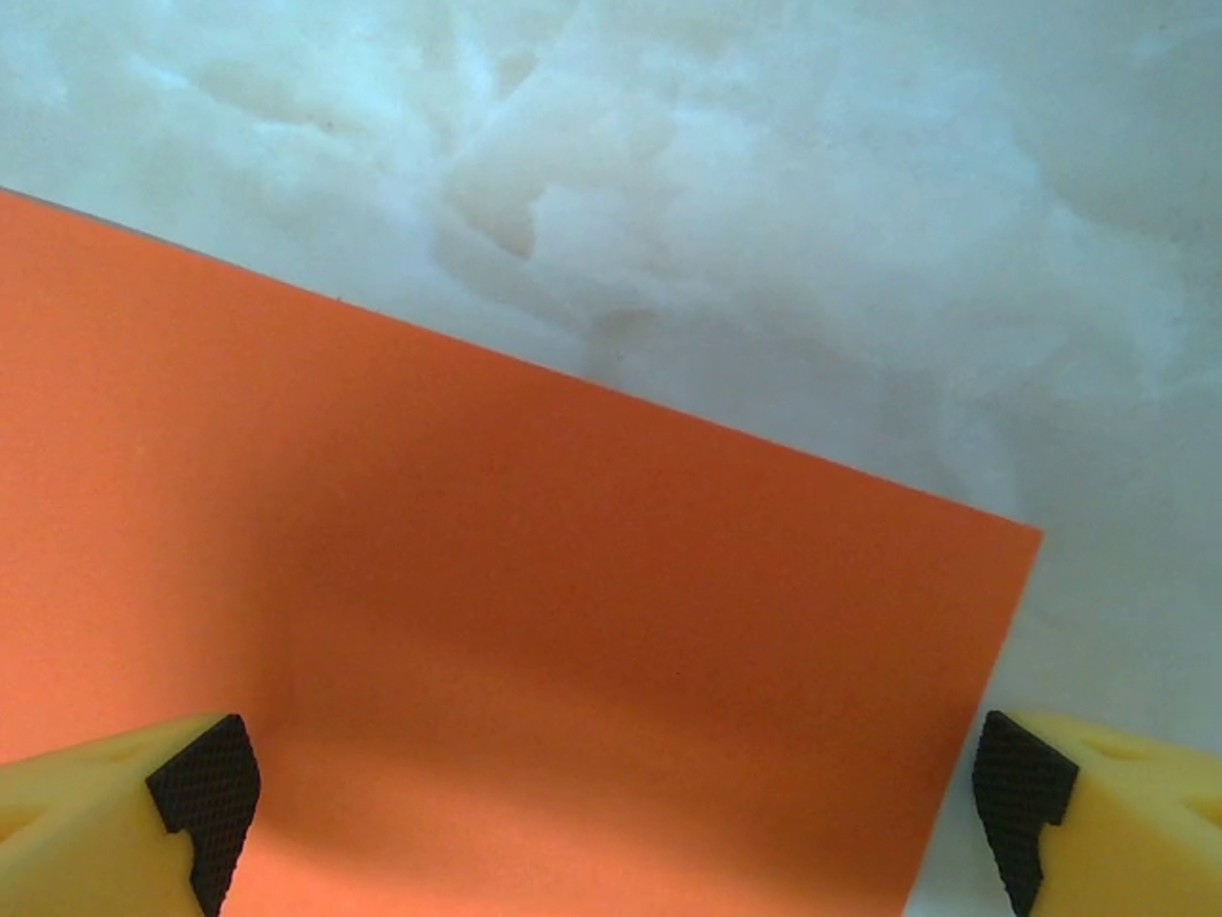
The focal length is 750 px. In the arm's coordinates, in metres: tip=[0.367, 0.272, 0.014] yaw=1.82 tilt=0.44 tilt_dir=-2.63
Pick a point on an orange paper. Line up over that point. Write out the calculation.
Orange paper: pixel (562, 644)
Where the gripper would land: (620, 737)
Error right in the picture: about -0.007 m
Error up in the picture: about 0.012 m
Picture right, in the arm's axes = (cos(yaw), sin(yaw)) = (cos(1.82), sin(1.82)) = (-0.247, 0.969)
Picture up, in the arm's axes = (-sin(yaw), cos(yaw)) = (-0.969, -0.247)
Move = error right * picture right + error up * picture up = -0.007 * (-0.247, 0.969) + 0.012 * (-0.969, -0.247) = (-0.010, -0.010) m
Goal = tip + move = (0.367, 0.272) + (-0.010, -0.010) = (0.357, 0.262) m
Length of the move = sqrt((-0.010)^2 + (-0.010)^2) = 0.014 m
Lined up to begin with (within 0.02 m)? 0.014 < 0.02, so yes
